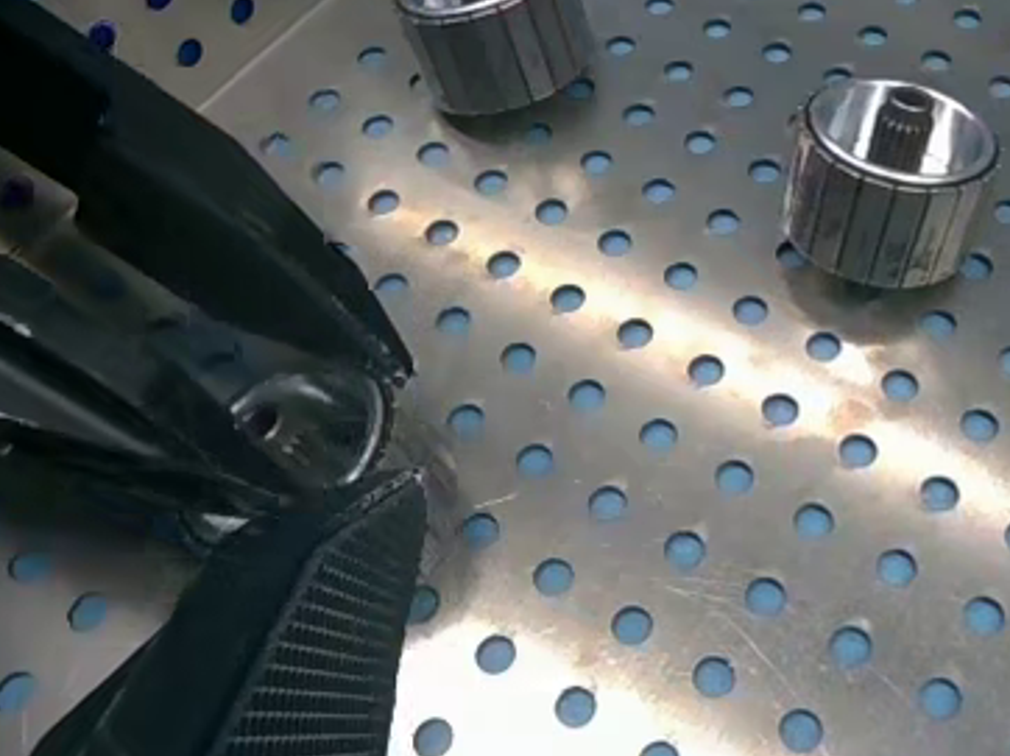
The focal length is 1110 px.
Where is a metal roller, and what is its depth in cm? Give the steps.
Position in the image: (888, 185)
Edges: (875, 286), (904, 85)
Size in pixels = √((904 - 875)² + (286 - 85)²) = 203 px
Physical size ≈ 3.6 cm
Depth = focal length · physical size / size in pixels = 1110 · 3.6 / 203 = 19.7 cm
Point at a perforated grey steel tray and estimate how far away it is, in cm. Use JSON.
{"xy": [807, 735], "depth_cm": 16.8}
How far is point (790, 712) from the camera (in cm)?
17.0
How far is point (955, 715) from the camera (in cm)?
17.0
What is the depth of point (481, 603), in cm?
18.0
